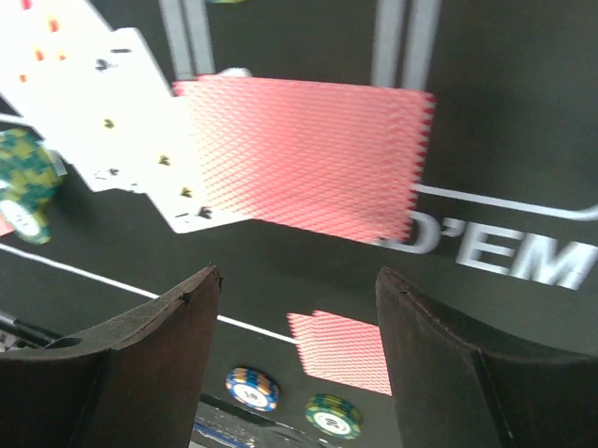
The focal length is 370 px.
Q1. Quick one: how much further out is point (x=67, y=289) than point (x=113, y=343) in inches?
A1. 9.6 inches

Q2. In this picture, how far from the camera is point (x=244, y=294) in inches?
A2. 8.7 inches

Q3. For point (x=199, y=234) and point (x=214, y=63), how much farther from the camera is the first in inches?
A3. 2.5 inches

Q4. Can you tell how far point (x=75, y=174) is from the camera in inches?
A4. 8.4 inches

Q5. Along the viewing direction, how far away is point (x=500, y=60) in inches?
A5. 4.2 inches

